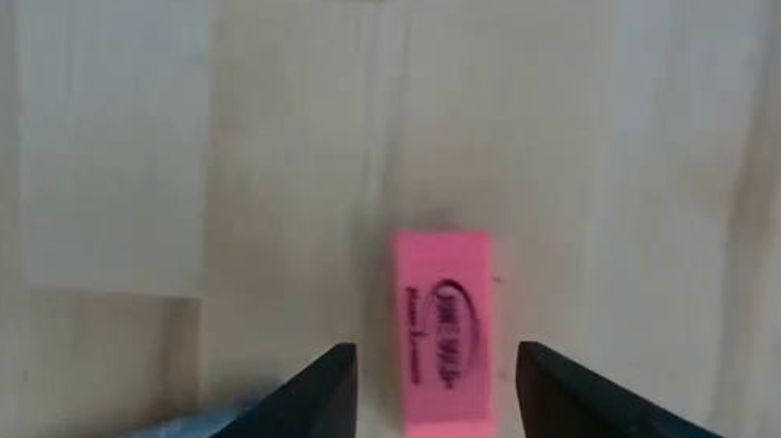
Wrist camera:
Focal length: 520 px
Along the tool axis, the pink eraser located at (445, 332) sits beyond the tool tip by 1.0 cm.
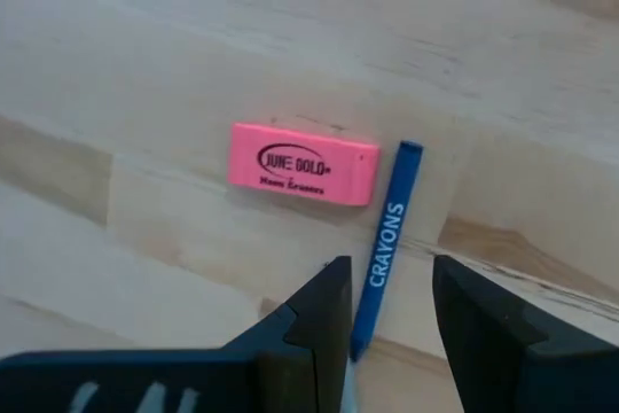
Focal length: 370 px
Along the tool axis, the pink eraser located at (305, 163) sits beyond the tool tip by 2.8 cm.
